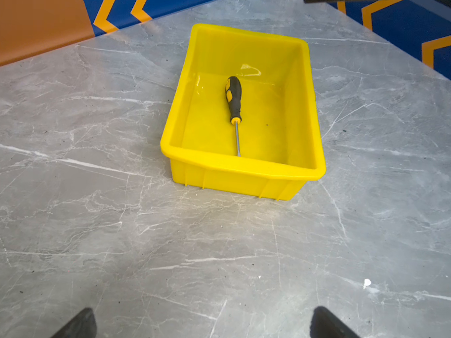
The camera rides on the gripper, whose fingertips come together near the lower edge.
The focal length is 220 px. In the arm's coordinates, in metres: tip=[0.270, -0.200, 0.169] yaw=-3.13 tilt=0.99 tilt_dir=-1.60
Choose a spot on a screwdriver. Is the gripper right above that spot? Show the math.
Screwdriver: at (234, 87)
Spot straight below the gripper: (195, 327)
Offset right in the picture ≈ 0.054 m
Offset up in the picture ≈ 0.311 m
Picture right, in the arm's axes = (cos(yaw), sin(yaw)) = (cos(-3.13), sin(-3.13)) = (-1.000, -0.012)
Picture up, in the arm's axes = (-sin(yaw), cos(yaw)) = (0.012, -1.000)
Move = offset right × picture right + offset up × picture up = 0.054 × (-1.000, -0.012) + 0.311 × (0.012, -1.000) = (-0.050, -0.312) m
Goal = tip + move = (0.270, -0.200) + (-0.050, -0.312) = (0.220, -0.512) m
Length of the move = √((-0.050)² + (-0.312)²) = 0.316 m
Lined up (within 0.02 m)? 0.316 ≥ 0.02, so no
